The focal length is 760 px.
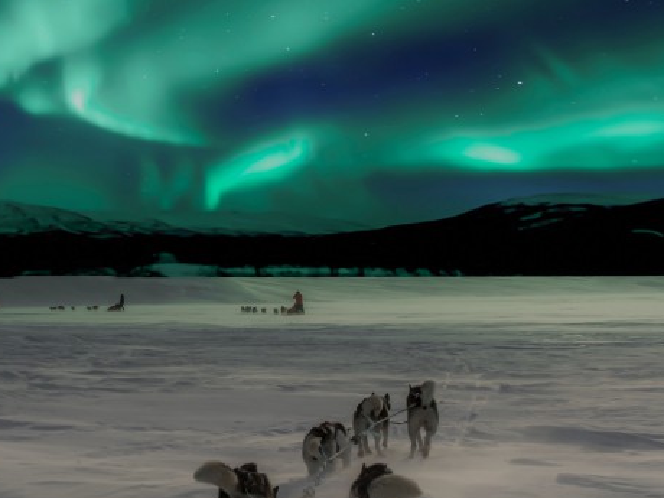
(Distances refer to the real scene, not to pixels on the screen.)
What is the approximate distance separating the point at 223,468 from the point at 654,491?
13.3ft

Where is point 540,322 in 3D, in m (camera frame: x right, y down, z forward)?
(7.53, 2.76, 29.13)

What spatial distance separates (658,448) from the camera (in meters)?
8.48

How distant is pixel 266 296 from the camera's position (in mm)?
49765

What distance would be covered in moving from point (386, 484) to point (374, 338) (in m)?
18.7

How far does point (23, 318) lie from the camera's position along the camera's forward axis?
3194 centimetres

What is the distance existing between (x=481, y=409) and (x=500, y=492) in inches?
187

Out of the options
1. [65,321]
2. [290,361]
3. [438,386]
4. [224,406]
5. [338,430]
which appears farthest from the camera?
[65,321]

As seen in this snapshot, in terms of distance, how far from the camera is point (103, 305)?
43250 mm

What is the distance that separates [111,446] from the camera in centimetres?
827

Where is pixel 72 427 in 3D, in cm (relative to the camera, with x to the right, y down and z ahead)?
(-331, 229, 931)

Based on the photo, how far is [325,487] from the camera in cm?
705

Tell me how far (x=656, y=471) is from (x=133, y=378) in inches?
373

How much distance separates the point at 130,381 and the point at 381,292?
39.8m

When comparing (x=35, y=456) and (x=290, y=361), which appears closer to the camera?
(x=35, y=456)

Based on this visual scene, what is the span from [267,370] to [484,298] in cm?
3490

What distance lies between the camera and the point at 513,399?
12054mm

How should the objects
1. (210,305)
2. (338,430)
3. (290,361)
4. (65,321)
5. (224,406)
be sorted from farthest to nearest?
(210,305)
(65,321)
(290,361)
(224,406)
(338,430)

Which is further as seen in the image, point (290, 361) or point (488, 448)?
point (290, 361)

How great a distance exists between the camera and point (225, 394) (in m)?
12.2

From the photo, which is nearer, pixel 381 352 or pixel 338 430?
pixel 338 430

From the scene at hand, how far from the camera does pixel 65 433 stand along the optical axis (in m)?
8.94

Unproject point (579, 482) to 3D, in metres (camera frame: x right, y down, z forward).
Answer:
(2.11, 2.04, 6.90)
